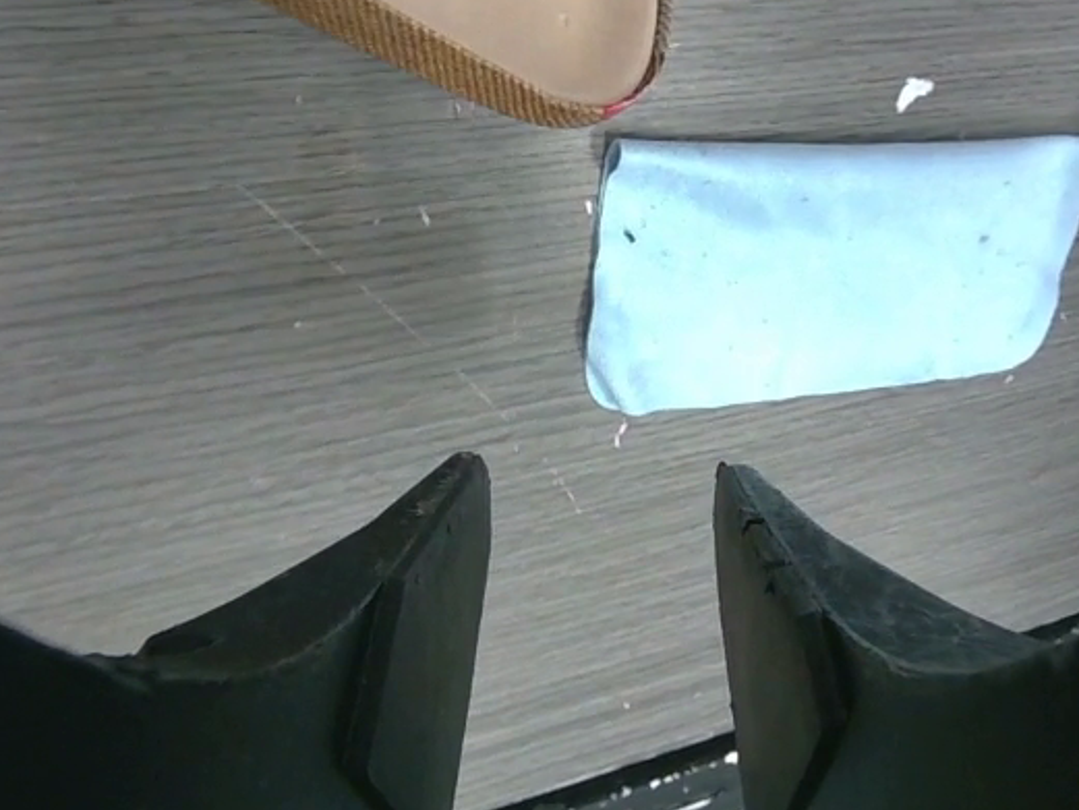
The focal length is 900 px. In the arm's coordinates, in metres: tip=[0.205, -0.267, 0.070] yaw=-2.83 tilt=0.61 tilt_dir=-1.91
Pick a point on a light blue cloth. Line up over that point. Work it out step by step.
Light blue cloth: pixel (817, 268)
Where the gripper would land: (499, 360)
Offset right in the picture ≈ 0.079 m
Offset up in the picture ≈ 0.013 m
Picture right, in the arm's axes = (cos(yaw), sin(yaw)) = (cos(-2.83), sin(-2.83)) = (-0.952, -0.307)
Picture up, in the arm's axes = (-sin(yaw), cos(yaw)) = (0.307, -0.952)
Move = offset right × picture right + offset up × picture up = 0.079 × (-0.952, -0.307) + 0.013 × (0.307, -0.952) = (-0.071, -0.037) m
New position = tip + move = (0.205, -0.267) + (-0.071, -0.037) = (0.134, -0.304) m
Distance to move = √((-0.071)² + (-0.037)²) = 0.080 m
Lined up already (within 0.02 m)? 0.080 ≥ 0.02, so no
